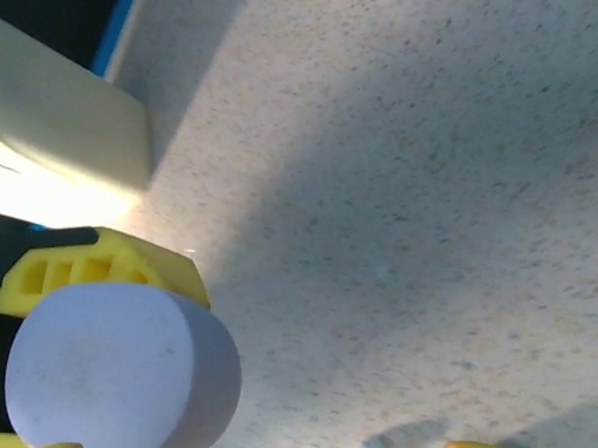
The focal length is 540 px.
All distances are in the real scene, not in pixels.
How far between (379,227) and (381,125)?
0.067 metres

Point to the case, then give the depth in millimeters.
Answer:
(121,375), 110 millimeters

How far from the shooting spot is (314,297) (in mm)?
338

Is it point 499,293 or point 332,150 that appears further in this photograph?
point 332,150

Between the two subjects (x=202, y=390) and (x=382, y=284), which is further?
(x=382, y=284)

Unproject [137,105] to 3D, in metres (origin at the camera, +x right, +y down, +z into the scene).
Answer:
(-0.159, -0.116, 0.532)

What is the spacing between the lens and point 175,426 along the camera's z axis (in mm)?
104

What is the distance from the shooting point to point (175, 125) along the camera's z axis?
1.644ft

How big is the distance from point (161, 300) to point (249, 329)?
0.259 meters

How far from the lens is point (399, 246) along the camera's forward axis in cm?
31.2

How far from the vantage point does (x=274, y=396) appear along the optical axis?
0.335 m

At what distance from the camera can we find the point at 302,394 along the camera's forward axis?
0.322 m

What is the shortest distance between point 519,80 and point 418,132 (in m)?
0.058

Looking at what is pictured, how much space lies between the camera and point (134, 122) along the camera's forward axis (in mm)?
516

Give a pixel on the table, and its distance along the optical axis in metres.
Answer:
(433, 209), 0.305 metres

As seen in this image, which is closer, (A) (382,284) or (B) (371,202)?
(A) (382,284)

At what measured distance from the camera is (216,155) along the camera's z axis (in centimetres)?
44.8

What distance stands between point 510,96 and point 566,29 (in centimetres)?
3.9

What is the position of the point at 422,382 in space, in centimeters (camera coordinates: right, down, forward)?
(6.3, 8.2, 27.8)
